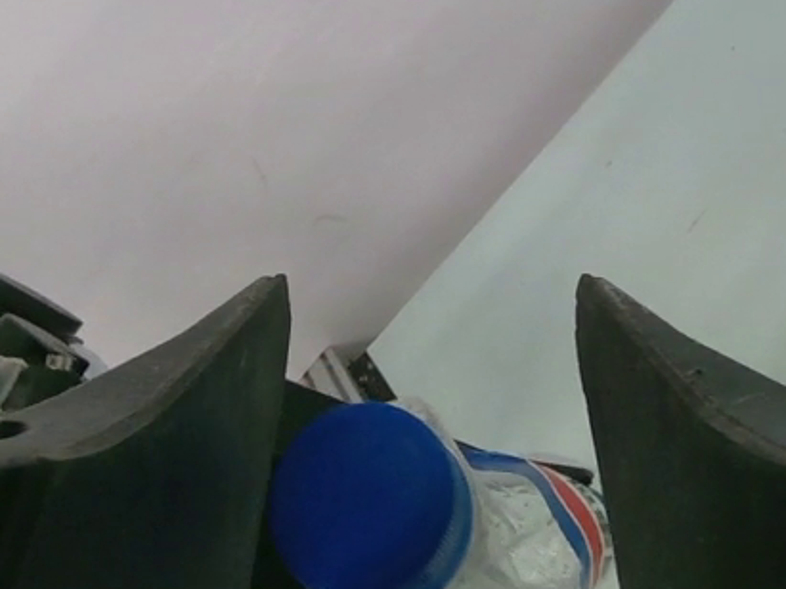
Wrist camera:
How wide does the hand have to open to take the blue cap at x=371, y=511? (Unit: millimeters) ~33 mm
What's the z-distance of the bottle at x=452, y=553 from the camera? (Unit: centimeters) ~12.1 cm
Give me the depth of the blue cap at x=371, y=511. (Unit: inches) ~4.6 in
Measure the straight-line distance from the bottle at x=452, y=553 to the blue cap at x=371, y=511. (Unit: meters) ~0.016 m
